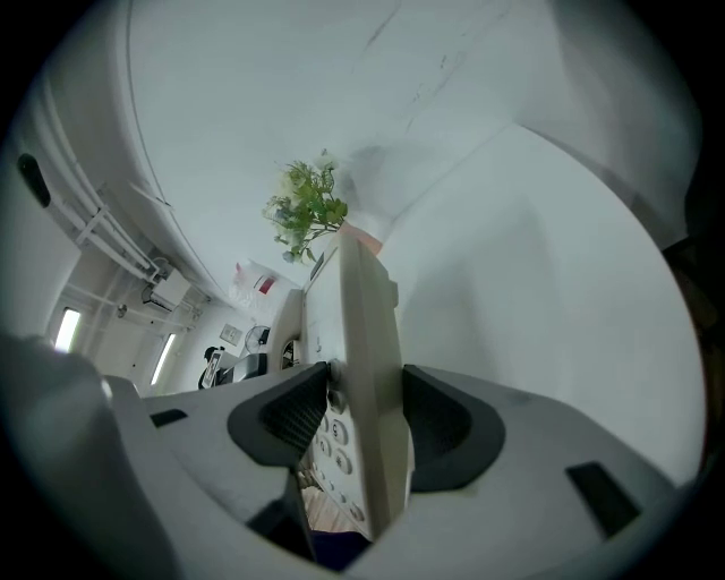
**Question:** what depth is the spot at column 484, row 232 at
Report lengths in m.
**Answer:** 0.186 meters

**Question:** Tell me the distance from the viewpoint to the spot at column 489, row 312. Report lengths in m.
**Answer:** 0.140 meters

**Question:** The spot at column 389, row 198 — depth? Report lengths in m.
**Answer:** 0.456 meters

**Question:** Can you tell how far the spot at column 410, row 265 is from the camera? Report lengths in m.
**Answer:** 0.310 meters

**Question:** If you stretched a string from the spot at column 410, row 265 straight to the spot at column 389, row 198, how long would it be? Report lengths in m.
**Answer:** 0.257 meters

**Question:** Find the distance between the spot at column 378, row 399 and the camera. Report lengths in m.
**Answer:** 0.091 meters

